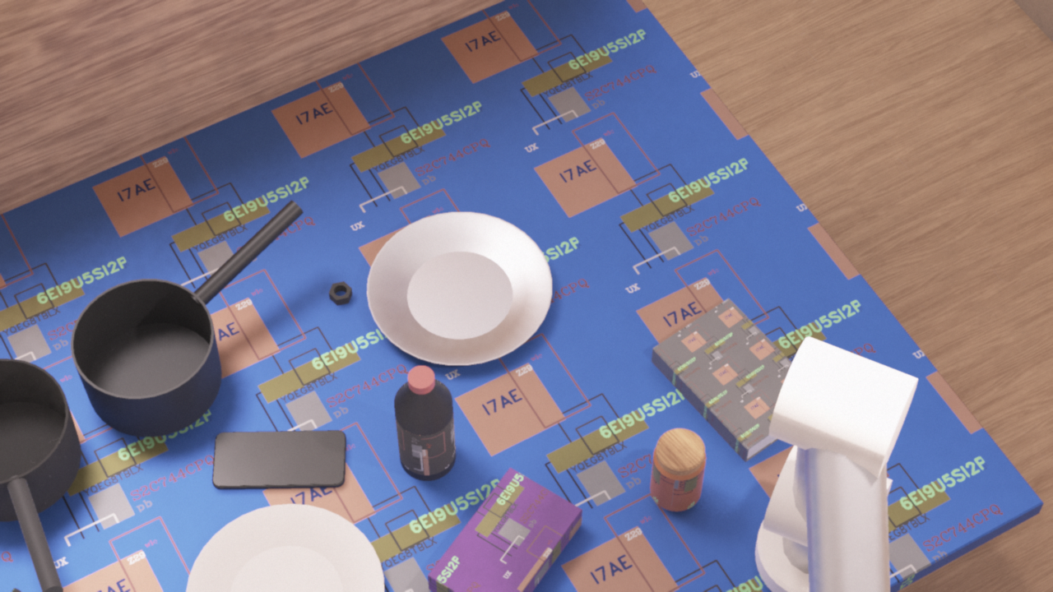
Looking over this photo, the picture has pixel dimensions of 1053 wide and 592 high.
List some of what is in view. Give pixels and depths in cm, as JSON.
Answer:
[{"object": "plate", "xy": [459, 288], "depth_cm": 254.6}, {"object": "book", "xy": [727, 375], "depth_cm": 244.1}]

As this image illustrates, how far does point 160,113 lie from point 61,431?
45.5cm

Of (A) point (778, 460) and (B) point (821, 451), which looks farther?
(A) point (778, 460)

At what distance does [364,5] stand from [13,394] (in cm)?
68.9

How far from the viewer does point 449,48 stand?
109.10 inches

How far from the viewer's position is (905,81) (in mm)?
3582

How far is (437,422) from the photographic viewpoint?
7.521 ft

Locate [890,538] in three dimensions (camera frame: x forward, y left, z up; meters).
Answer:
(2.353, -0.426, -0.284)

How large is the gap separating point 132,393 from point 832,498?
94.8cm

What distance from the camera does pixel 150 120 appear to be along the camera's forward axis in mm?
2628

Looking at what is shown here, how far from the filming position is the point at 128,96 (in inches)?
101.26

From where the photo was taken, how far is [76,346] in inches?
94.94

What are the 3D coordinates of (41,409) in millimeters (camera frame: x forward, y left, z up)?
(2447, 589, -138)

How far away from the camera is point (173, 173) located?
104.41 inches

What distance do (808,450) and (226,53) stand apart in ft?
3.446

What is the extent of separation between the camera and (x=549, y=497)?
234.2cm

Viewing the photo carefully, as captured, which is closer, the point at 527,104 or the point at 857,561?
the point at 857,561

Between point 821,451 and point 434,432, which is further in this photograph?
point 434,432
